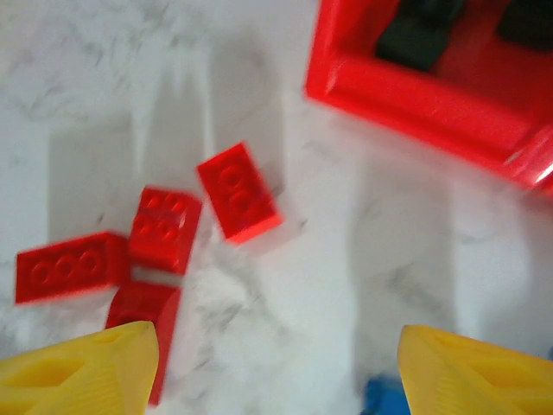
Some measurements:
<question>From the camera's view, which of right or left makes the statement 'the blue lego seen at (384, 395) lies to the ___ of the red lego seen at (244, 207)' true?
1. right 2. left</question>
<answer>1</answer>
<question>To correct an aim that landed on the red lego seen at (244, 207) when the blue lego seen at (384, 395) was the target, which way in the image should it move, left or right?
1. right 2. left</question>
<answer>1</answer>
